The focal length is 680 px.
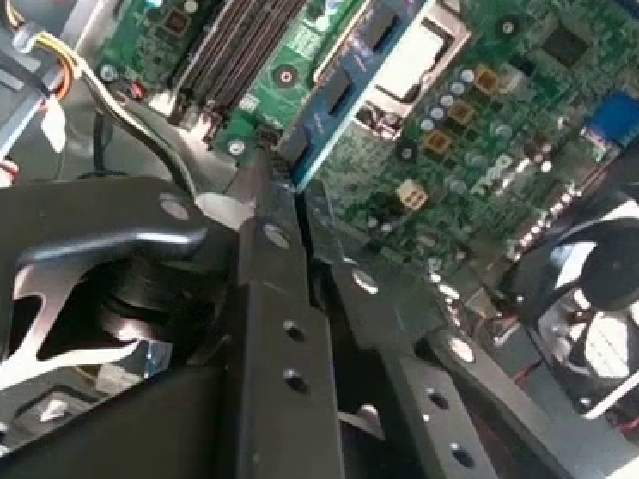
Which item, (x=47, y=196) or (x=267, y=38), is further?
(x=267, y=38)

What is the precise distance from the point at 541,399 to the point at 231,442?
0.27 metres

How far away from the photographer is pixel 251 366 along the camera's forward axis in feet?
0.28

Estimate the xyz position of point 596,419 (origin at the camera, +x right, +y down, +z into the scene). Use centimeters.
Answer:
(10.8, 7.1, 28.4)

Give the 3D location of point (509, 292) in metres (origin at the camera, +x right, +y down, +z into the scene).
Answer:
(0.088, 0.025, 0.335)

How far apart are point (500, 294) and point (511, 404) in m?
0.26

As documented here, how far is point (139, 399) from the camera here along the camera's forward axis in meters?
0.08

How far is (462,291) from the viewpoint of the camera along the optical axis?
39.1cm

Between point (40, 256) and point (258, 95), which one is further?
point (258, 95)

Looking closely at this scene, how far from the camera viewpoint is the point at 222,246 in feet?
0.40

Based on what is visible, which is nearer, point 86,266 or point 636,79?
point 86,266

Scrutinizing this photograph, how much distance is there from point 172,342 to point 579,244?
0.25 meters

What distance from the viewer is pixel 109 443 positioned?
0.07m

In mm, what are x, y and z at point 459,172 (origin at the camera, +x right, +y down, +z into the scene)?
(72, -35, 368)

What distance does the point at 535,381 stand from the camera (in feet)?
1.07

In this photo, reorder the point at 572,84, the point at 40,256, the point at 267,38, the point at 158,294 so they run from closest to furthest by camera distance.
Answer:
the point at 40,256 < the point at 158,294 < the point at 267,38 < the point at 572,84

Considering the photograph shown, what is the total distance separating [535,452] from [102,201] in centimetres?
7.7

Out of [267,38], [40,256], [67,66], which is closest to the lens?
[40,256]

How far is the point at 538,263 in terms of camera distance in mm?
332

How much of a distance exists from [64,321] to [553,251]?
269 mm

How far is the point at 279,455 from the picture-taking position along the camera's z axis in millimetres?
73

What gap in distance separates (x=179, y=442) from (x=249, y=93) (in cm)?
27.2

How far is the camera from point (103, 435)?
72mm
